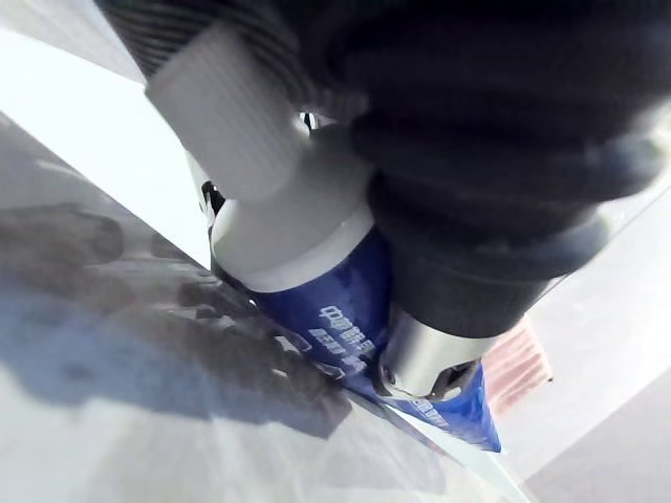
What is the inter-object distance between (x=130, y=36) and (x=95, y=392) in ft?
0.23

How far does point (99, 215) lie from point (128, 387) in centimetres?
5.4

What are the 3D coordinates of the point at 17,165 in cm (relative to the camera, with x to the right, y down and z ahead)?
(-8.7, -2.6, 8.3)

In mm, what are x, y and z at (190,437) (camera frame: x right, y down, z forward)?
(-36, 41, 73)

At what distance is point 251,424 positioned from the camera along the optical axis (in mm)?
88

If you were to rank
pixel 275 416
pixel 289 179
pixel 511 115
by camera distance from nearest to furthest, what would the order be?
1. pixel 511 115
2. pixel 289 179
3. pixel 275 416

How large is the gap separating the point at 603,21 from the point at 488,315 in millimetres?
54

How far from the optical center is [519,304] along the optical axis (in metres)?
0.07

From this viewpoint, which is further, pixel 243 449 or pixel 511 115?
pixel 243 449

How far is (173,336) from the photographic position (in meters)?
0.09

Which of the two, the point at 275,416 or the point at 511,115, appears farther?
the point at 275,416

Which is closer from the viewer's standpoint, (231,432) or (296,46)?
(296,46)

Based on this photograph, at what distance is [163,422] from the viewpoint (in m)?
0.07

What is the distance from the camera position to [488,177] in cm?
5.2

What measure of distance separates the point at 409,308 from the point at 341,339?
20 millimetres

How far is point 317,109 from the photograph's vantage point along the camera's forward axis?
0.07 metres

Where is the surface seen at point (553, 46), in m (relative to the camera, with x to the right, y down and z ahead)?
(0.026, -0.027, 0.040)

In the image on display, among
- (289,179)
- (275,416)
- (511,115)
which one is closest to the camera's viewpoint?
(511,115)

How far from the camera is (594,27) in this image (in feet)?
0.12

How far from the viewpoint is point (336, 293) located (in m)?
0.08

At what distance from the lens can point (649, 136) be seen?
0.163 feet

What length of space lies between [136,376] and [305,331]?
0.133 feet
